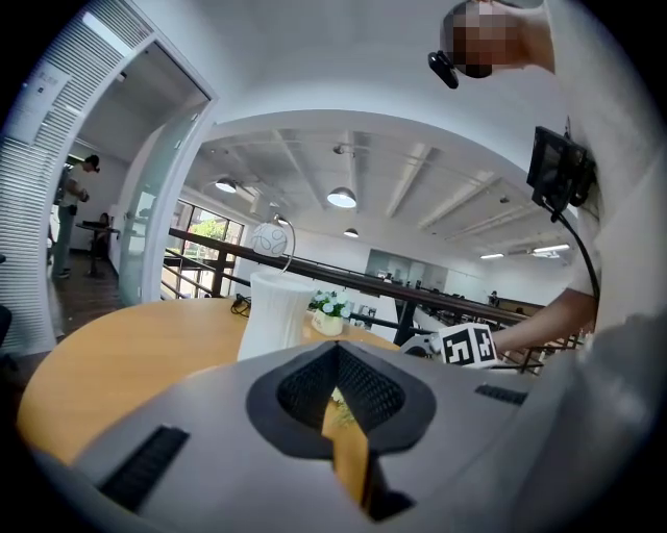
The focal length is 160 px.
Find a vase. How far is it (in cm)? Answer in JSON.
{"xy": [276, 313], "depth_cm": 15.7}
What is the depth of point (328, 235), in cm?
591.5
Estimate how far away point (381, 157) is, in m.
2.820
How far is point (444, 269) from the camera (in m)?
5.370
